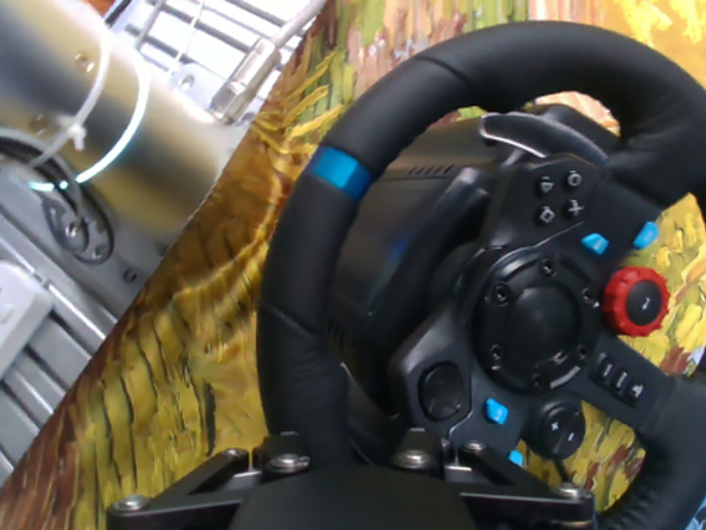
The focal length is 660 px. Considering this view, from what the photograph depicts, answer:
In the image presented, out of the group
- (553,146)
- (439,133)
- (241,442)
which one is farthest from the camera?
(241,442)

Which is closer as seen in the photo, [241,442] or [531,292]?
[531,292]

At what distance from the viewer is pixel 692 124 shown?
0.307 meters

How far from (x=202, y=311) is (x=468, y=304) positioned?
0.305 meters

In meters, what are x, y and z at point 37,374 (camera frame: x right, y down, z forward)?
(-0.299, 0.104, 0.639)

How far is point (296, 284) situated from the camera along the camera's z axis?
0.250 m

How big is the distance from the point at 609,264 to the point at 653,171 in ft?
0.157

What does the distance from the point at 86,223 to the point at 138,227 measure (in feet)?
0.484

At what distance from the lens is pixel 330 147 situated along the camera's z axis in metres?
0.258

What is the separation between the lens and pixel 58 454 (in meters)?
0.577

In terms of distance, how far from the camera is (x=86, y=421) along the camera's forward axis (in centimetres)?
57.3

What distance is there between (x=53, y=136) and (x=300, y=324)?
0.248m

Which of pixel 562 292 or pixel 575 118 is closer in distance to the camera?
pixel 562 292

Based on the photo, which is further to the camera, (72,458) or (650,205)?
(72,458)

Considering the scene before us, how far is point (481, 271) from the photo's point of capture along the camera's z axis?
1.007ft

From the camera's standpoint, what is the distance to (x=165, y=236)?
52.8 centimetres

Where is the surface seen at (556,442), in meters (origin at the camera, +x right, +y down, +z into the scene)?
(0.097, 0.084, 0.318)

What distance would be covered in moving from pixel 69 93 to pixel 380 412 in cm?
26.3

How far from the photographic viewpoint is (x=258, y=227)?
21.76 inches

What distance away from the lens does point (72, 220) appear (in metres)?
0.657

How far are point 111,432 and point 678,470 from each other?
43.3cm

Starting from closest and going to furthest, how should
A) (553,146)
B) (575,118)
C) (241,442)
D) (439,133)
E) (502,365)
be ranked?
(502,365)
(553,146)
(575,118)
(439,133)
(241,442)

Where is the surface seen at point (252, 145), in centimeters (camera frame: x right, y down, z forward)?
(-8.4, -10.0, 55.3)
